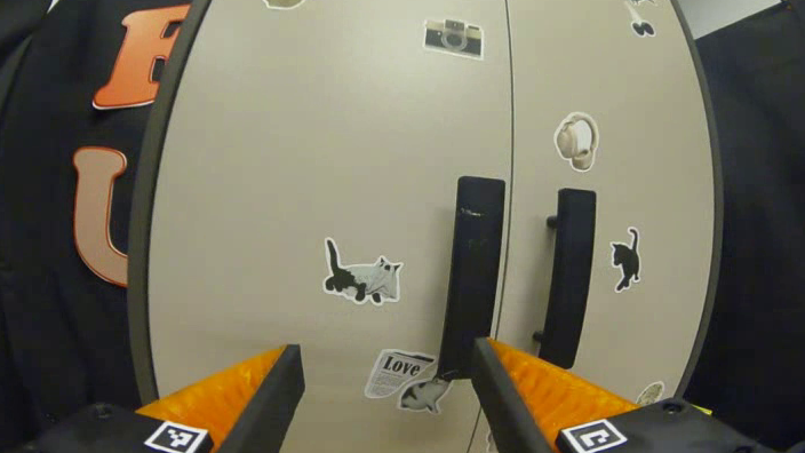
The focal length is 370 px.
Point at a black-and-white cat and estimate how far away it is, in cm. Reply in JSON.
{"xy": [363, 275], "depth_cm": 23.9}
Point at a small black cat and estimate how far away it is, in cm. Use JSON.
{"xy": [624, 259], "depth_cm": 25.4}
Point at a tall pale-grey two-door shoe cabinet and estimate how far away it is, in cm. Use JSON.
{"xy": [389, 164], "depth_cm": 25.3}
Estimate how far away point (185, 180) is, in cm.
23.8
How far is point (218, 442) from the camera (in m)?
0.066
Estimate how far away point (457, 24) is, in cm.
27.6
